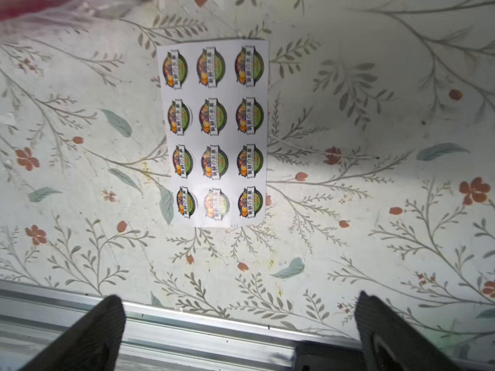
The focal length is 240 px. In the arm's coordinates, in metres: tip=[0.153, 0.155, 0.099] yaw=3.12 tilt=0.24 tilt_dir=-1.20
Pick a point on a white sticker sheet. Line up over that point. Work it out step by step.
White sticker sheet: pixel (215, 133)
Spot straight below the gripper: (257, 212)
Gap right in the picture ≈ -0.031 m
Gap up in the picture ≈ 0.055 m
Picture right, in the arm's axes = (cos(yaw), sin(yaw)) = (cos(3.12), sin(3.12)) = (-1.000, 0.022)
Picture up, in the arm's axes = (-sin(yaw), cos(yaw)) = (-0.022, -1.000)
Move = gap right × picture right + gap up × picture up = -0.031 × (-1.000, 0.022) + 0.055 × (-0.022, -1.000) = (0.030, -0.056) m
Target = tip + move = (0.153, 0.155) + (0.030, -0.056) = (0.183, 0.099) m
Distance to move = √(0.030² + (-0.056)²) = 0.064 m
Lined up before moving (within 0.02 m)? 0.064 ≥ 0.02, so no
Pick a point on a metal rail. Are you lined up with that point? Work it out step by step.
Metal rail: pixel (171, 326)
Spot straight below the gripper: (257, 212)
Gap right in the picture ≈ -0.078 m
Gap up in the picture ≈ -0.110 m
Picture right, in the arm's axes = (cos(yaw), sin(yaw)) = (cos(3.12), sin(3.12)) = (-1.000, 0.022)
Picture up, in the arm's axes = (-sin(yaw), cos(yaw)) = (-0.022, -1.000)
Move = gap right × picture right + gap up × picture up = -0.078 × (-1.000, 0.022) + (-0.110) × (-0.022, -1.000) = (0.080, 0.108) m
Target = tip + move = (0.153, 0.155) + (0.080, 0.108) = (0.233, 0.263) m
Distance to move = √(0.080² + 0.108²) = 0.134 m
Lined up (within 0.02 m)? 0.134 ≥ 0.02, so no
